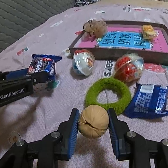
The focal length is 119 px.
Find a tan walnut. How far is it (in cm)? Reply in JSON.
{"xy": [93, 123], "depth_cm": 9.7}
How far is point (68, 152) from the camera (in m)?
0.063
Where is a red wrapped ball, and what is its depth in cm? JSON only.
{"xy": [129, 67], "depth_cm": 20.3}
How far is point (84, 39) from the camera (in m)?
0.407
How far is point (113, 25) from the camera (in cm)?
45.1
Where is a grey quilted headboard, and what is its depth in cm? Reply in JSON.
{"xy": [8, 4], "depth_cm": 48.3}
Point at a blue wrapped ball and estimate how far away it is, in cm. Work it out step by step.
Location: (83, 62)
Edges: (72, 61), (94, 63)
Apparent size = sqrt((94 - 72)**2 + (63 - 61)**2) = 22 px
Physical size ~ 4.9 cm
Distance = focal length * physical size / apparent size = 119 * 4.9 / 22 = 26.5 cm
